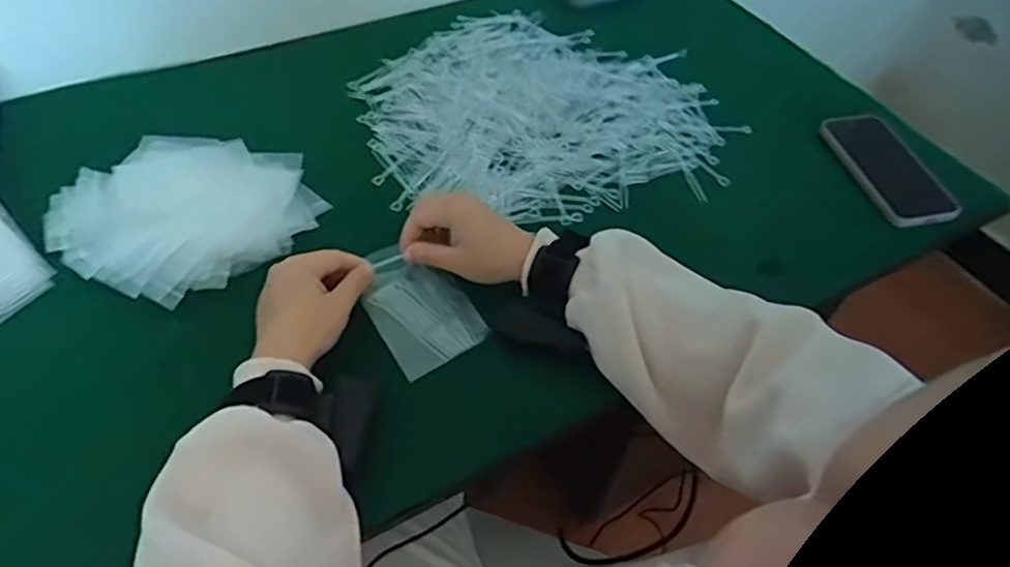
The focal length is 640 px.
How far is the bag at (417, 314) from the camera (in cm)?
53.9
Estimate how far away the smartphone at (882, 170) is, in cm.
67.9
